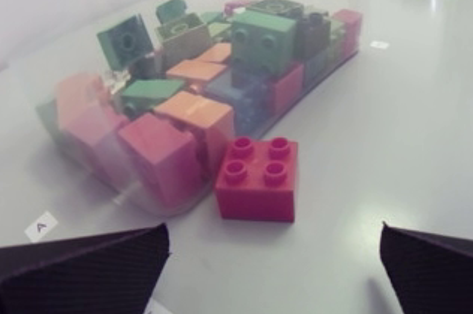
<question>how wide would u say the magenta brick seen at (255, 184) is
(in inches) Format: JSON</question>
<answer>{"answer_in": 1.2}</answer>
